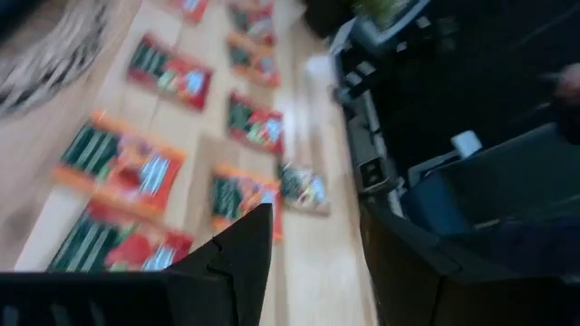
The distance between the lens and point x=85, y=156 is 204 millimetres.
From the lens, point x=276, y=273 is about 269 millimetres away.
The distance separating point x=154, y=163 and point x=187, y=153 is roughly 34 millimetres.
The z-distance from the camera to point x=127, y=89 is 252 millimetres.
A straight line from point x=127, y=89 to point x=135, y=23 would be 85 millimetres long.
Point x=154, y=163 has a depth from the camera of 235 millimetres.
